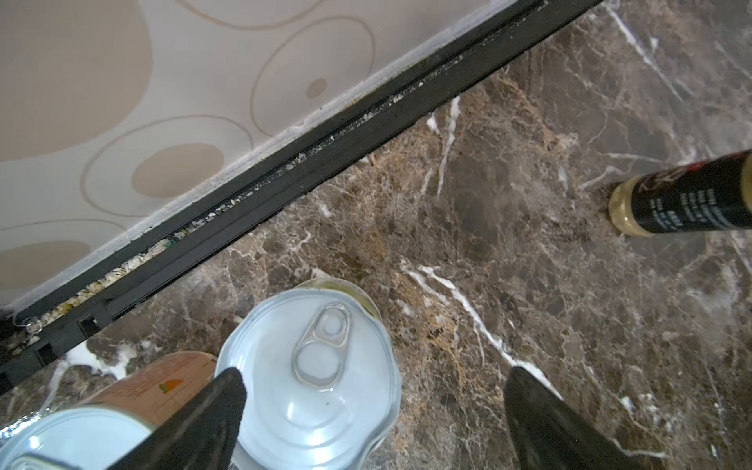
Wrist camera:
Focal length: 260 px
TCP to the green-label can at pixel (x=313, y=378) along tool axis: 0.4 inches.
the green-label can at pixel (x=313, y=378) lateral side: Left.
